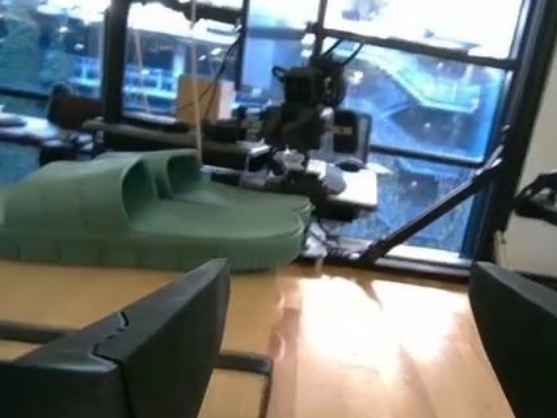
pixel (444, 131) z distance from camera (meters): 3.03
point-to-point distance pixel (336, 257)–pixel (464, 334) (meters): 0.26
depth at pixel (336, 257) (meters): 0.78
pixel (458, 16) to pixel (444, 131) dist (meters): 0.79
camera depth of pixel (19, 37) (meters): 2.98
